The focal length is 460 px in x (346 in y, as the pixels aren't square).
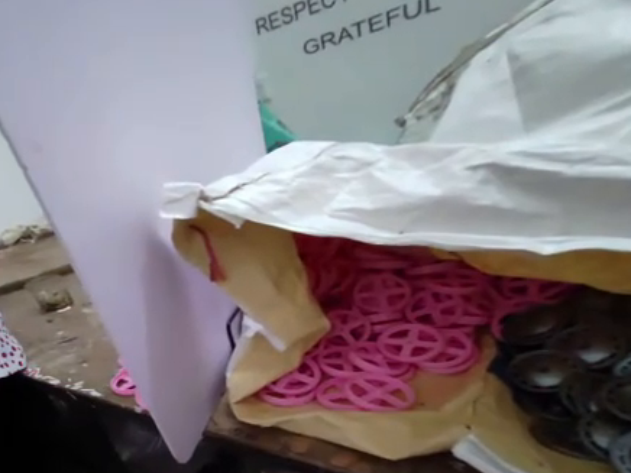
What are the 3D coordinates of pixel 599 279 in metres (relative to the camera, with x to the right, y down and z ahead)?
(0.206, 0.049, 0.424)

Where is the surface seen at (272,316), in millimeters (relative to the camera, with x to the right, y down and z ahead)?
(-37, 95, 424)

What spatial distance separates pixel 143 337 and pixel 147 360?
25 mm

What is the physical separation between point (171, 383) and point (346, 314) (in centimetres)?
28.7

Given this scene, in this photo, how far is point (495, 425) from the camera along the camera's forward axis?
1.196 feet

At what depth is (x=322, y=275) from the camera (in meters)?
0.636

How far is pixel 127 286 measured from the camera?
32.6 cm

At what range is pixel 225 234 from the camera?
16.44 inches

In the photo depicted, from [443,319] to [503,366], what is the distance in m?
0.104

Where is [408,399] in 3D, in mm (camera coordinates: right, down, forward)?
(94, 210, 462)

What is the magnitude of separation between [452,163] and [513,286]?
1.163 ft

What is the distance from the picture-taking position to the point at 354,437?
0.392 meters

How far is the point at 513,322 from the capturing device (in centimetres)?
57.8

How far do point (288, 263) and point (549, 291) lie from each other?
1.101 ft

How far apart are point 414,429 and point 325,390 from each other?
0.383 feet

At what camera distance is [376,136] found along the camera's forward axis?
160.4cm

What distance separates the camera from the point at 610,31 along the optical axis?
0.837 m

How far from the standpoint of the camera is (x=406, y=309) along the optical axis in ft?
2.004
